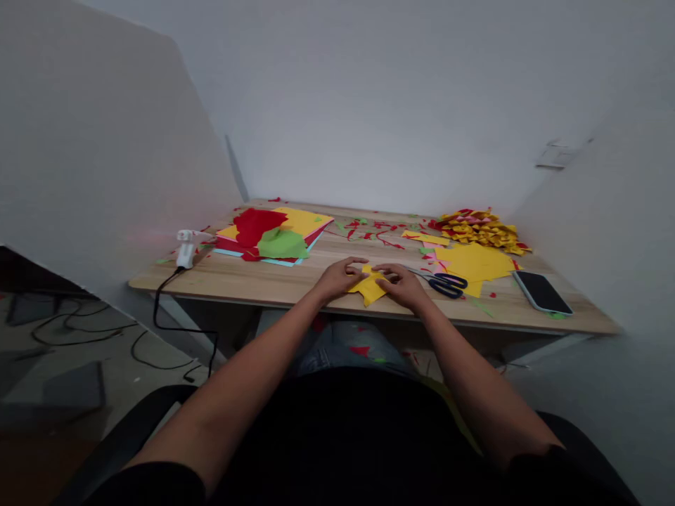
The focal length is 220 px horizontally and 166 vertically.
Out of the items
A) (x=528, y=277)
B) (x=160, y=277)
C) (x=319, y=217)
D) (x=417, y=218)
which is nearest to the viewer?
(x=160, y=277)

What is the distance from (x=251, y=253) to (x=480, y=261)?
0.612 metres

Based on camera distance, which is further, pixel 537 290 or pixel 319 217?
pixel 319 217

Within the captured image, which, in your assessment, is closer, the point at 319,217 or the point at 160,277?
the point at 160,277

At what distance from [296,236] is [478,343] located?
0.751 metres

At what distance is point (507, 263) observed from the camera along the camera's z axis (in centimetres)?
59.4

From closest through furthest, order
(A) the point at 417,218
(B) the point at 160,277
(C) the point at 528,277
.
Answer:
(B) the point at 160,277, (C) the point at 528,277, (A) the point at 417,218

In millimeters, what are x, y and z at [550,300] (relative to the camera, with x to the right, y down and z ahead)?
(474, 142, 462)

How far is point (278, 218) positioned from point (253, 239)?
3.87 inches

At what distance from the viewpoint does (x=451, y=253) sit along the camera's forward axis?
62.0cm

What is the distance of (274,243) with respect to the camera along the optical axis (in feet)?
1.909

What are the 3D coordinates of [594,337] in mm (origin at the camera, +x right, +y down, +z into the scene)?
(572, 251, 456)

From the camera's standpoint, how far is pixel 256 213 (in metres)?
0.581

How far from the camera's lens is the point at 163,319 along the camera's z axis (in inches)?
21.63

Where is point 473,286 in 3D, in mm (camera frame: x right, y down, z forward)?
(323, 104, 502)

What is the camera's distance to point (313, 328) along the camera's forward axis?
49.3 cm

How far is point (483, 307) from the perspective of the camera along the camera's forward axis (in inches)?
17.26

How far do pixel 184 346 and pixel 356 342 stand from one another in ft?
1.754

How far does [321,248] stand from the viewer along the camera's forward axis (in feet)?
1.964

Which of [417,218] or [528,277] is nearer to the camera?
[528,277]

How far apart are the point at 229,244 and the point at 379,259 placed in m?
0.387

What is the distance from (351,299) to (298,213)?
0.486 metres

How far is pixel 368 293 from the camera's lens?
447 millimetres
